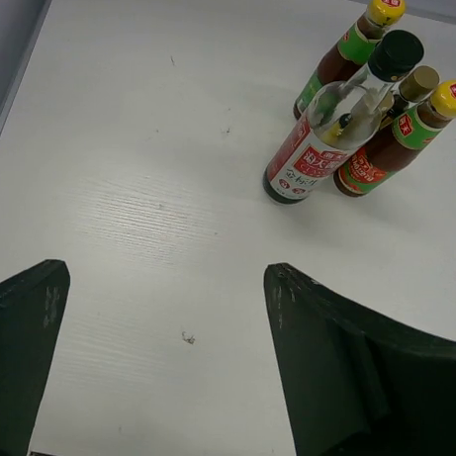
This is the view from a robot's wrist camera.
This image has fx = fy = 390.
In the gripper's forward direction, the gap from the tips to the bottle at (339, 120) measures 20 centimeters.
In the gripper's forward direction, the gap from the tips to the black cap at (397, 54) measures 18 centimeters.
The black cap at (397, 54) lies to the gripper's right.
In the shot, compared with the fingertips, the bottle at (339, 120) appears higher.
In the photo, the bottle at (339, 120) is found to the right of the gripper.
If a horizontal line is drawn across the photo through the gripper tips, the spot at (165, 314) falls below it.
